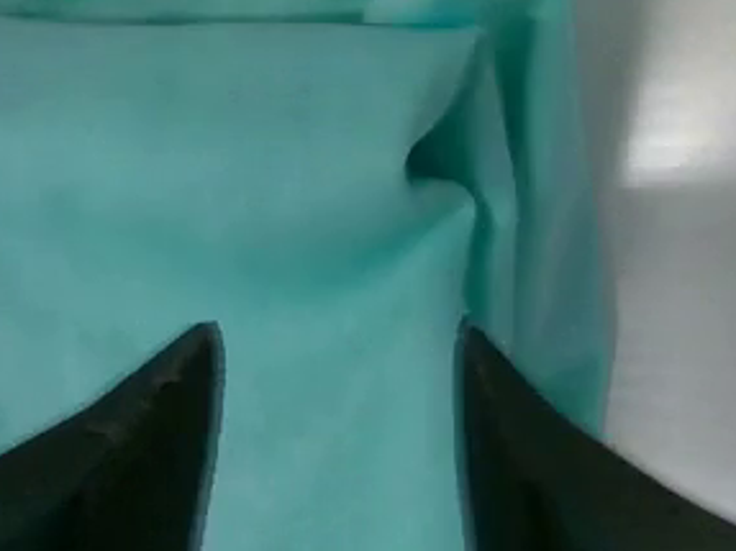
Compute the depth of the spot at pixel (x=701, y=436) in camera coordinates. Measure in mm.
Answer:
215 mm, roughly.
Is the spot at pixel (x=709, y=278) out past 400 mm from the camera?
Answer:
no
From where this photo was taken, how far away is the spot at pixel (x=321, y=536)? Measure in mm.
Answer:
260 mm.
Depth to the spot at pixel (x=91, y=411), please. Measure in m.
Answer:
0.111 m.
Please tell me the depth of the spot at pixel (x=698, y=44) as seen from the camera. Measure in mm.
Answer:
201 mm or so.
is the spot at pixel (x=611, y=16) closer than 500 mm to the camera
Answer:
yes
